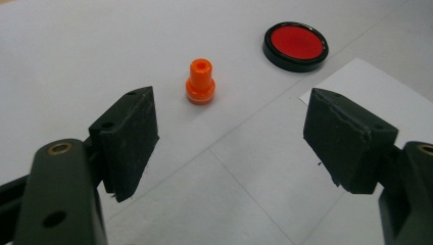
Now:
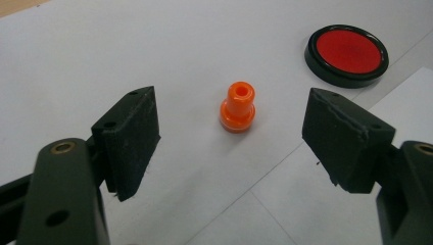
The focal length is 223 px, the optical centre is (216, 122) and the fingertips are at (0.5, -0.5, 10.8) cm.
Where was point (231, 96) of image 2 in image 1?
[192, 70]
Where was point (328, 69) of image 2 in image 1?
[280, 57]
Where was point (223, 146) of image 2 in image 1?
[188, 116]
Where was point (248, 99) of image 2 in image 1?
[207, 71]
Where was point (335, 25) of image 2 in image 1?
[285, 22]
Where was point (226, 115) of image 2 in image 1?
[190, 89]
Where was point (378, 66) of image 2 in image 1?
[320, 54]
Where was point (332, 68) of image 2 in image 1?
[284, 56]
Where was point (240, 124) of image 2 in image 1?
[202, 95]
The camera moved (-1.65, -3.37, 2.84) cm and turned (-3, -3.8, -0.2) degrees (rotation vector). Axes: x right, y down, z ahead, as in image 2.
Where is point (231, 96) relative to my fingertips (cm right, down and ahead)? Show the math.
In image 1: (192, 70)
Lens distortion: small
Without the rotation = (192, 70) rotated by (3, 3.8, 0.2) degrees = (207, 58)
Parallax in y = 58 - 96 = -38 px
Pixels from centre = 58 - 122 = -64 px
Depth = (focal length * move down - pixels from centre * move ahead) / parallax = (223 * (-3.37) - (-64) * 2.84) / (-38) = (-751.51 - (-181.76)) / (-38) = -569.75 / (-38) = 15.0 cm
Right of the camera = (x - centre x) * depth / focal length = (231 - 216) * 15.0 / 223 = 1.0 cm
Down from the camera = (y - centre y) * depth / focal length = (96 - 122) * 15.0 / 223 = -1.7 cm
Offset = (right, down, depth) - fingertips = (1.0, -1.7, 15.0) - (0.5, -0.5, 10.8) = (0.5, -1.2, 4.2) cm
Between the fingers? no
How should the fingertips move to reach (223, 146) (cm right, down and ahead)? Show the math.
In image 1: (188, 116)
Lens distortion: small
Without the rotation = (188, 116) rotated by (3, 3.8, 0.2) degrees = (203, 104)
Parallax in y = 104 - 146 = -42 px
Pixels from centre = 104 - 122 = -18 px
Depth = (focal length * move down - pixels from centre * move ahead) / parallax = (223 * (-3.37) - (-18) * 2.84) / (-42) = (-751.51 - (-51.12)) / (-42) = -700.39 / (-42) = 16.7 cm
Right of the camera = (x - centre x) * depth / focal length = (223 - 216) * 16.7 / 223 = 0.5 cm
Down from the camera = (y - centre y) * depth / focal length = (146 - 122) * 16.7 / 223 = 1.8 cm
Offset = (right, down, depth) - fingertips = (0.5, 1.8, 16.7) - (0.5, -0.5, 10.8) = (0.0, 2.3, 5.9) cm
Between the fingers? no
